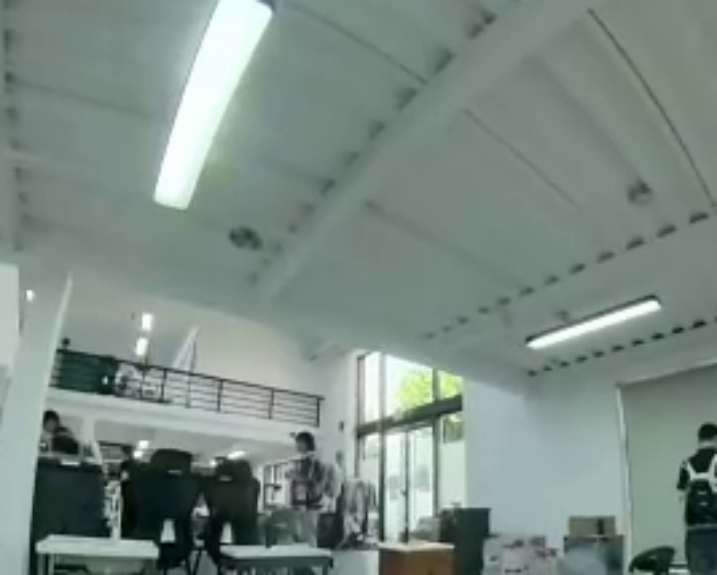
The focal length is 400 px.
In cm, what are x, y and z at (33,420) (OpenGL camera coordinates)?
(-227.9, -74.4, -230.8)

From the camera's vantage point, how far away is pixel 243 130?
2405 millimetres

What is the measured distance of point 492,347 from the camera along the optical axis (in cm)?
499.9

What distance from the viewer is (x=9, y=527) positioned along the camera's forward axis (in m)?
1.867

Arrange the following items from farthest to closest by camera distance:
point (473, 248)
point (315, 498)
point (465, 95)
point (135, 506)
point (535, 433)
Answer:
point (535, 433) > point (315, 498) > point (473, 248) > point (135, 506) > point (465, 95)

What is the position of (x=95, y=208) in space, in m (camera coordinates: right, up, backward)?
(-1.908, 0.690, -2.865)

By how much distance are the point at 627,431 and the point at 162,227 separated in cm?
558.8

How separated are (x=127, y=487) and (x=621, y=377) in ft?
18.717

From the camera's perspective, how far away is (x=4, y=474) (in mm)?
2014

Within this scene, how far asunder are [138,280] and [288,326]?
1.439 m

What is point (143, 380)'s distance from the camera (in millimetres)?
8984

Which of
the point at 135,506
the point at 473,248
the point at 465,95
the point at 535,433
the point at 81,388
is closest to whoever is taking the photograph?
the point at 465,95

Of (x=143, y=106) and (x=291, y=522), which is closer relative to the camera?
(x=143, y=106)

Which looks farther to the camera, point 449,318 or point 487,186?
point 449,318

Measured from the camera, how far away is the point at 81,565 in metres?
2.049

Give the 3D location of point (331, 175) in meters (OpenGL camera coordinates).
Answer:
(-0.169, 0.715, -2.721)

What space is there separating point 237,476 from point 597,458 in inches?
176.14

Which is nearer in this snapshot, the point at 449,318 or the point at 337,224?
the point at 337,224

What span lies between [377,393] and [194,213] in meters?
5.470

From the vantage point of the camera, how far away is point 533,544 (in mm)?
4190

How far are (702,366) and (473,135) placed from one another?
417.8cm

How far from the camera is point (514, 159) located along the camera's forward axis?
2.500 meters

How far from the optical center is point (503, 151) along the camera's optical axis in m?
2.459
